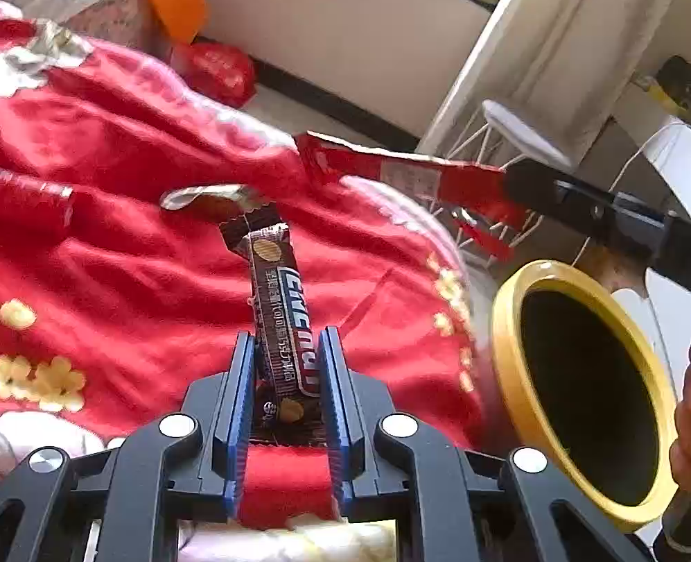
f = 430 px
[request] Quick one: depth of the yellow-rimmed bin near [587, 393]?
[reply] 428 millimeters
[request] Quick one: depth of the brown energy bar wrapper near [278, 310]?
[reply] 121 millimeters
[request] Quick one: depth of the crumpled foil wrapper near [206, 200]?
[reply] 264 millimeters
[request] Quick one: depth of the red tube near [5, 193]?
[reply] 178 millimeters
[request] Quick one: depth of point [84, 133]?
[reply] 246 millimeters
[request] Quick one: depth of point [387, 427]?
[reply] 83 millimeters
